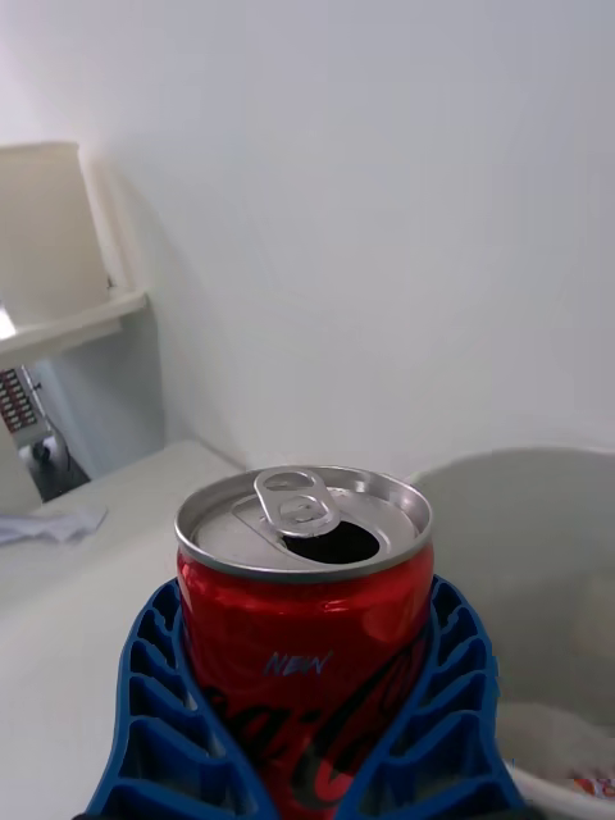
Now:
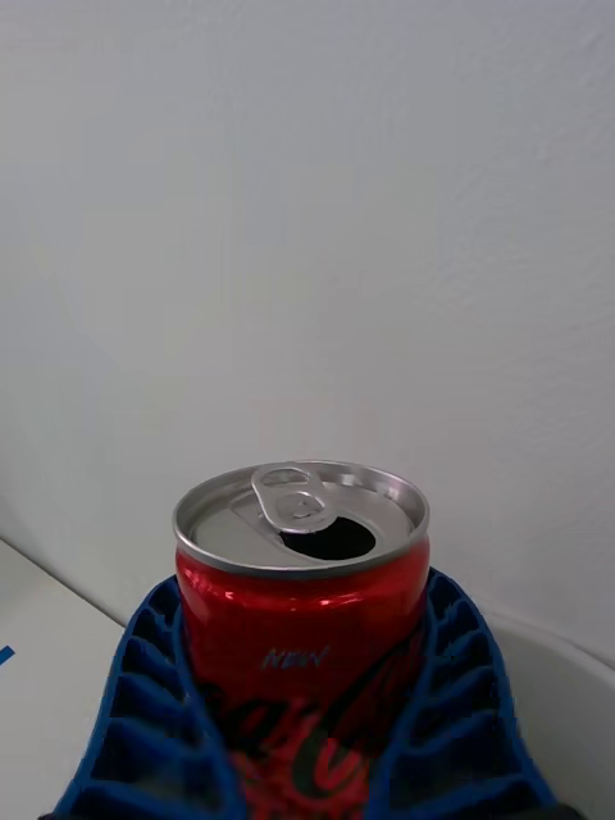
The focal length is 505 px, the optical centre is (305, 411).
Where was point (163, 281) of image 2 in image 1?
[394, 216]
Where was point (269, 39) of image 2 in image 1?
[504, 33]
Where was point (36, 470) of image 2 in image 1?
[255, 383]
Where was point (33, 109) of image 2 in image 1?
[310, 98]
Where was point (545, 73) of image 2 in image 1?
out of view
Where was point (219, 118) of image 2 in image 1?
[457, 92]
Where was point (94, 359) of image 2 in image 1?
[324, 283]
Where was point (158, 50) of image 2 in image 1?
[416, 49]
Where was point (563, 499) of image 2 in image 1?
out of view
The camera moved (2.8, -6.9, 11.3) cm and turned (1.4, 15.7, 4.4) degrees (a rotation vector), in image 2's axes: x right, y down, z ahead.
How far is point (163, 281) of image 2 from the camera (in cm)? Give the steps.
Match in image 1: (394, 216)
Lens distortion: small
Without the rotation = (394, 216) rotated by (-1.4, -15.7, -4.4) degrees = (240, 230)
Parallax in x = 240 - 163 = 77 px
Pixels from centre = 240 - 305 = -65 px
Depth = (focal length * move right - pixels from centre * move ahead) / parallax = (505 * 2.8 - (-65) * 11.3) / 77 = (1414 - (-734.5)) / 77 = 2148.5 / 77 = 27.9 cm
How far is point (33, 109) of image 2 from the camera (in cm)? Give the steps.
Match in image 1: (310, 98)
Lens distortion: small
Without the rotation = (310, 98) rotated by (-1.4, -15.7, -4.4) degrees = (145, 108)
Parallax in x = 145 - 33 = 112 px
Pixels from centre = 145 - 305 = -160 px
Depth = (focal length * move right - pixels from centre * move ahead) / parallax = (505 * 2.8 - (-160) * 11.3) / 112 = (1414 - (-1808)) / 112 = 3222 / 112 = 28.8 cm
